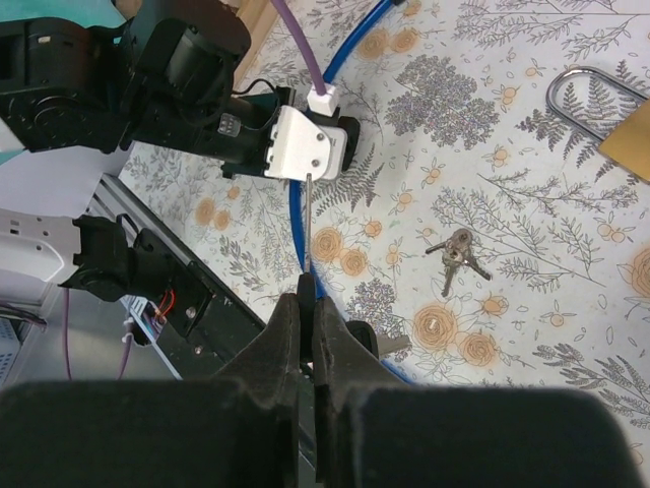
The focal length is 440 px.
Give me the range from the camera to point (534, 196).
Roughly 0.370 meters from the viewpoint.
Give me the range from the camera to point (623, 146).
Roughly 0.330 meters from the viewpoint.
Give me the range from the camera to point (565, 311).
Roughly 0.338 meters from the viewpoint.
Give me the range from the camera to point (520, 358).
Roughly 0.347 meters from the viewpoint.
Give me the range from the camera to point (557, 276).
Roughly 0.347 meters from the viewpoint.
